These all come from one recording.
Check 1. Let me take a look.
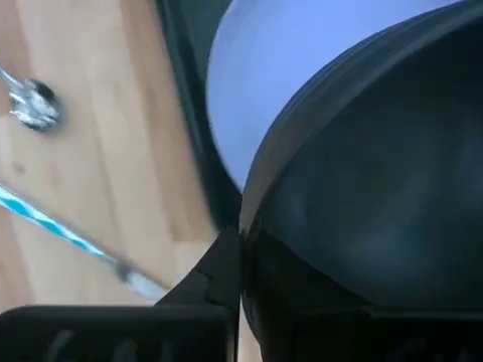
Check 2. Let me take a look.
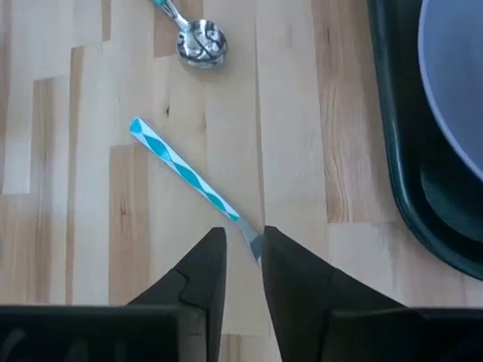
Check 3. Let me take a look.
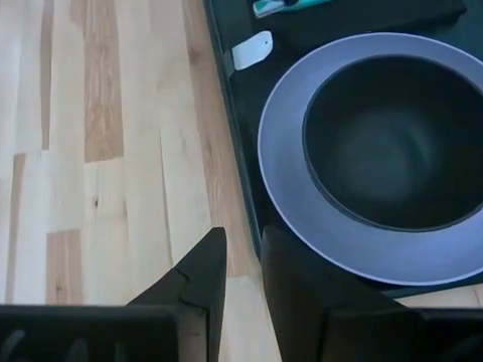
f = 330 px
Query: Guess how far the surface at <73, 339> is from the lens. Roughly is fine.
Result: 3 centimetres
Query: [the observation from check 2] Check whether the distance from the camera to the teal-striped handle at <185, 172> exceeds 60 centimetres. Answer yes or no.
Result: no
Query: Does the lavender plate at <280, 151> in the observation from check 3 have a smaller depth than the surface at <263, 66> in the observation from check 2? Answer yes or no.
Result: no
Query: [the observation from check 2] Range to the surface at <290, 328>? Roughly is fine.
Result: 8 centimetres
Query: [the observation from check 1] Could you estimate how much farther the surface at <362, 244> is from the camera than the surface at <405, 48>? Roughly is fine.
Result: 7 centimetres
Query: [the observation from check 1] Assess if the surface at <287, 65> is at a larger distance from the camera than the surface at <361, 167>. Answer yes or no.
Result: yes
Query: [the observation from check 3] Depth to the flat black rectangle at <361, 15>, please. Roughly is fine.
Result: 40 centimetres
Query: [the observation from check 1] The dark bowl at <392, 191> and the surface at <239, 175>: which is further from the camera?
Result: the surface at <239, 175>
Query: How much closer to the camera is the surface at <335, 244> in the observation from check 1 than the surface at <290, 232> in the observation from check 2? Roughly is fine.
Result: 9 centimetres
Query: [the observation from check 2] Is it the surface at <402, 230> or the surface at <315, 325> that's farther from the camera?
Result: the surface at <402, 230>
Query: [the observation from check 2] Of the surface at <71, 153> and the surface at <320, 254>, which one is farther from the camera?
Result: the surface at <71, 153>
